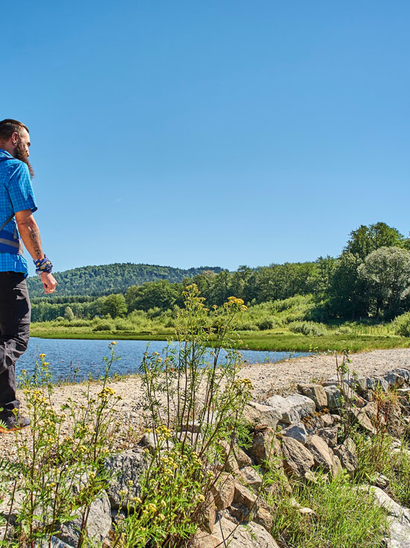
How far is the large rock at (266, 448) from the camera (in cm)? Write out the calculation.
Edge pixels: (269, 427), (269, 468)
Real size ≈ 38.2 cm
Size in pixels = 468 - 427 = 41 px
Focal length ≈ 410 px
Distance from the camera = focal length × real size / size in pixels = 410 × 38.2 / 41 = 382.0 cm
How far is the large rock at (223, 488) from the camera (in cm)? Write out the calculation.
Edge pixels: (225, 472), (220, 510)
Real size ≈ 28.6 cm
Size in pixels = √((225 - 220)² + (510 - 472)²) = 38 px
Distance from the camera = focal length × real size / size in pixels = 410 × 28.6 / 38 = 308.6 cm
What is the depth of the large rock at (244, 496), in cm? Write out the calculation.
Edge pixels: (233, 492), (256, 501)
Real size ≈ 19.9 cm
Size in pixels = √((256 - 233)² + (501 - 492)²) = 25 px
Distance from the camera = focal length × real size / size in pixels = 410 × 19.9 / 25 = 326.4 cm
